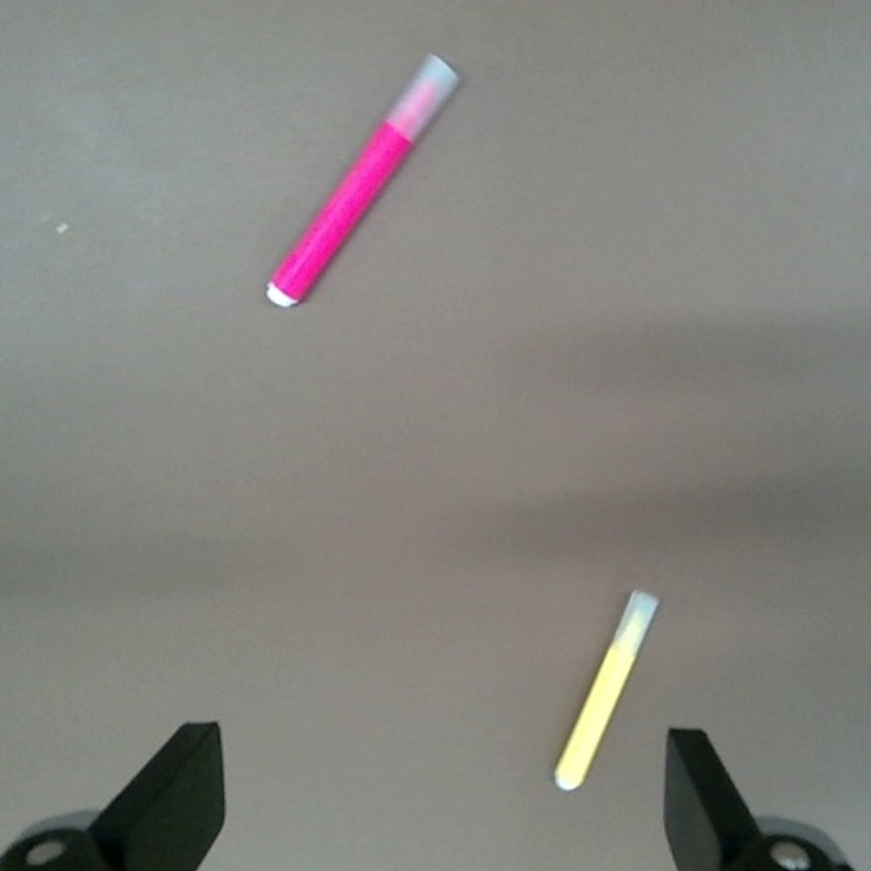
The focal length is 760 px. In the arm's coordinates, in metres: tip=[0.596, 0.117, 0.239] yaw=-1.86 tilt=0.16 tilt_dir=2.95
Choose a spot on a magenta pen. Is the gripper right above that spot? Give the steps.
Magenta pen: at (433, 82)
Going straight down, the gripper lands at: (468, 457)
Error right in the image ≈ -0.012 m
Error up in the image ≈ 0.179 m
Image right, in the arm's axes = (cos(yaw), sin(yaw)) = (cos(-1.86), sin(-1.86)) = (-0.285, -0.958)
Image up, in the arm's axes = (-sin(yaw), cos(yaw)) = (0.958, -0.285)
Move = error right · image right + error up · image up = -0.012 · (-0.285, -0.958) + 0.179 · (0.958, -0.285) = (0.175, -0.040) m
Goal = tip + move = (0.596, 0.117) + (0.175, -0.040) = (0.771, 0.077) m
Length of the move = √(0.175² + (-0.040)²) = 0.180 m
Lined up (within 0.02 m)? 0.180 ≥ 0.02, so no
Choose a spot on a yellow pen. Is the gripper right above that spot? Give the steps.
Yellow pen: at (642, 605)
Going straight down, the gripper lands at: (468, 457)
Error right in the image ≈ 0.095 m
Error up in the image ≈ -0.089 m
Image right, in the arm's axes = (cos(yaw), sin(yaw)) = (cos(-1.86), sin(-1.86)) = (-0.285, -0.958)
Image up, in the arm's axes = (-sin(yaw), cos(yaw)) = (0.958, -0.285)
Move = error right · image right + error up · image up = 0.095 · (-0.285, -0.958) + (-0.089) · (0.958, -0.285) = (-0.112, -0.066) m
Goal = tip + move = (0.596, 0.117) + (-0.112, -0.066) = (0.484, 0.051) m
Length of the move = √((-0.112)² + (-0.066)²) = 0.130 m
Lined up (within 0.02 m)? 0.130 ≥ 0.02, so no
